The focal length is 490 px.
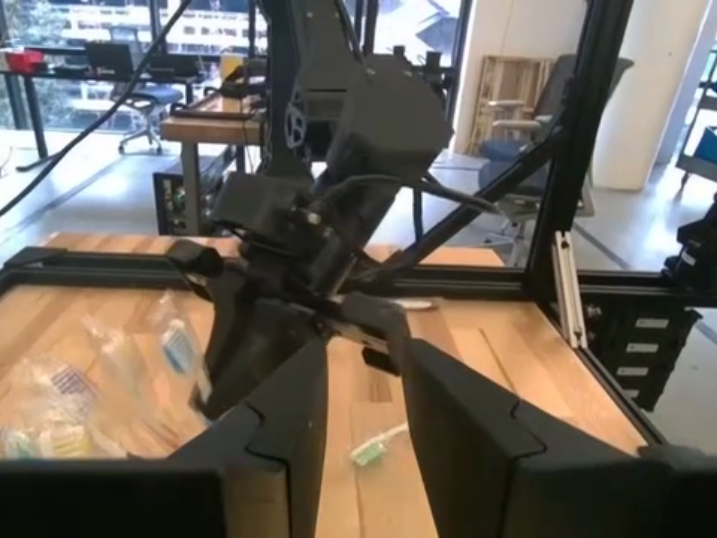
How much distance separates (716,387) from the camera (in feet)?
6.688

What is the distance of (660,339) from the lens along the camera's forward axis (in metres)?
0.736

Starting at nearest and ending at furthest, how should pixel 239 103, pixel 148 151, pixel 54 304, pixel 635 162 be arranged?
pixel 54 304 < pixel 239 103 < pixel 635 162 < pixel 148 151

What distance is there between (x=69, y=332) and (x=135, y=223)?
102.79 inches

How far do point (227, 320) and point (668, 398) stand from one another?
2150 millimetres

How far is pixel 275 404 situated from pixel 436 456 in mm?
31

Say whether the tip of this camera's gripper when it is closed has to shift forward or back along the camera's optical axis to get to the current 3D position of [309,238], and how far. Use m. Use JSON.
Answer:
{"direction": "forward", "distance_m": 0.172}

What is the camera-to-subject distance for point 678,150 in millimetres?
4259

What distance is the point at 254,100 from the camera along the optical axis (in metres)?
1.956

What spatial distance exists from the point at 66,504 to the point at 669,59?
462.3 centimetres

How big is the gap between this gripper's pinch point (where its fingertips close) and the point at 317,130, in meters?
0.262

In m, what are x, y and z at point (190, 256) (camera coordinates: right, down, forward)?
(-0.115, -0.009, 0.324)

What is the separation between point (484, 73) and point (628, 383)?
418.7 cm

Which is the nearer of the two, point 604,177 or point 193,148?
point 193,148

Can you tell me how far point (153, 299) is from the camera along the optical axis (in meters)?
0.627

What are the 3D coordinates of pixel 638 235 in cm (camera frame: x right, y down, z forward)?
(185.5, -22.3, 332.9)

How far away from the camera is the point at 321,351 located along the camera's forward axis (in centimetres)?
9.6

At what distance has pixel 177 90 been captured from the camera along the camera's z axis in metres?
3.835

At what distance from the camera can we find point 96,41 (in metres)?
3.657

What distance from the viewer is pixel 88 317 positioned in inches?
22.48

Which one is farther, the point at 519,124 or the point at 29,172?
the point at 29,172

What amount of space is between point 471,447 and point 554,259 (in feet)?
2.092

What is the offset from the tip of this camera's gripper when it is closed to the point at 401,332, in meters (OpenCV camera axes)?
(0.019, 0.013, 0.147)

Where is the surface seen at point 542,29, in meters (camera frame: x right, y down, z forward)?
(1.584, -2.070, 4.280)

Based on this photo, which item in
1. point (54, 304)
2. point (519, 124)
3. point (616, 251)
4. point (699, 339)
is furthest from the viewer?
point (616, 251)

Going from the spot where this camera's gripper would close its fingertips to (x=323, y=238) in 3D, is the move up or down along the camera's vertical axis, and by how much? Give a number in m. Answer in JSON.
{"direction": "up", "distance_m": 0.038}

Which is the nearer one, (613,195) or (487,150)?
(487,150)
